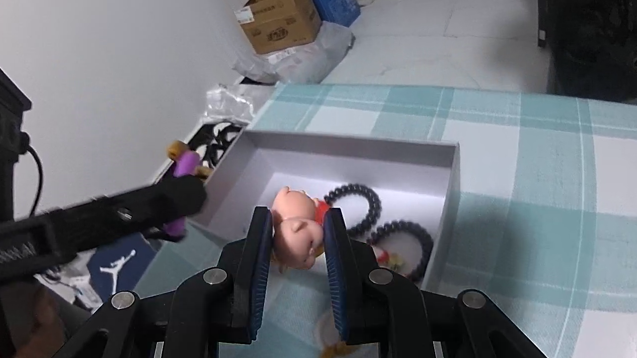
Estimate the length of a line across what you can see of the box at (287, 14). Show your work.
Actual span ≈ 29.0 cm
Endpoints: (244, 32), (313, 4)
Span in pixels = √((313 − 244)² + (32 − 4)²) = 74 px
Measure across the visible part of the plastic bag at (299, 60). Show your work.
Actual span ≈ 44.5 cm
Endpoints: (252, 79), (353, 39)
Span in pixels = √((353 − 252)² + (79 − 39)²) = 109 px
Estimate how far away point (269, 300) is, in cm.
21.3
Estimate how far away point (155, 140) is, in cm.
103.9
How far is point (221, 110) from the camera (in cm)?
113.9
